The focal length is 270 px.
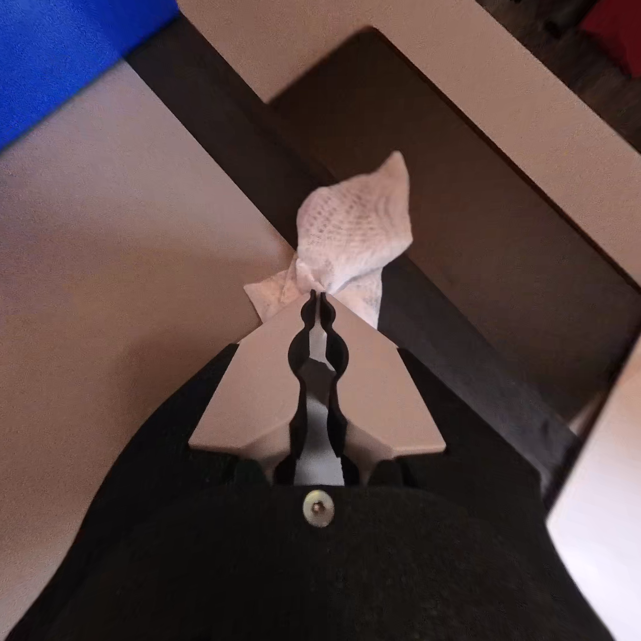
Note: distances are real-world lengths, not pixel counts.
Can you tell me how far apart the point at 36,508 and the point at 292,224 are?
20.7cm

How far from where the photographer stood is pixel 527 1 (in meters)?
0.996

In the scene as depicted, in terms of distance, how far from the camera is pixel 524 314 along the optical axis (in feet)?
0.509

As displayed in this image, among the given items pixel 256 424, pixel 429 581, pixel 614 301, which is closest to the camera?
pixel 429 581

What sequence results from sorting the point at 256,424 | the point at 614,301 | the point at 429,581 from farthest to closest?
1. the point at 614,301
2. the point at 256,424
3. the point at 429,581

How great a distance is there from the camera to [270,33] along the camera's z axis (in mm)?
173

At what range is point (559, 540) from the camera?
139 mm

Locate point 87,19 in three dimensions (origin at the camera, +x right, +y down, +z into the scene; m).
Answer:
(-0.124, -0.161, 0.144)

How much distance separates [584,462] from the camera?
14.3 centimetres

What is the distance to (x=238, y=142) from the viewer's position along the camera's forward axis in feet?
0.542

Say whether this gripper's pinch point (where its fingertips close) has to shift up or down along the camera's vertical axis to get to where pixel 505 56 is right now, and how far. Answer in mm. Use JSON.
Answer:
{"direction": "up", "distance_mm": 154}

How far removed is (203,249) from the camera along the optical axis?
0.158m

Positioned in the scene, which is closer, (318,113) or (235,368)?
(235,368)

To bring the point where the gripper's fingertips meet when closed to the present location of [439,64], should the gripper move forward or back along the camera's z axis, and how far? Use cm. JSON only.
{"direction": "forward", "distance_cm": 1.9}

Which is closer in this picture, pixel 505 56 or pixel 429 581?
pixel 429 581

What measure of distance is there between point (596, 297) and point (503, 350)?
6.4 cm

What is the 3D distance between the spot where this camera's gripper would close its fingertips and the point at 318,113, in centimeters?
11.5

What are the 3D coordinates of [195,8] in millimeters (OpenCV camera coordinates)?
(-81, -202, 174)

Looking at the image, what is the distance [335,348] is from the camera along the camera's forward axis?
0.336 feet

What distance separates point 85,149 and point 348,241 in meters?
0.171

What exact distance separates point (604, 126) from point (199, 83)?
25.5 centimetres

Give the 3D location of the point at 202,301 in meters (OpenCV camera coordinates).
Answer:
(-0.068, -0.011, 0.155)

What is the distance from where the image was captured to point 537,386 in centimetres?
15.1

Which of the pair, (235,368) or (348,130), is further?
(348,130)

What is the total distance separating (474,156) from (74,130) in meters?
0.246

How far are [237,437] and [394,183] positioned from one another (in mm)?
150

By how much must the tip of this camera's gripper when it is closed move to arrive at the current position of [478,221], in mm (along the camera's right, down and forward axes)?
(95, -45, 8)
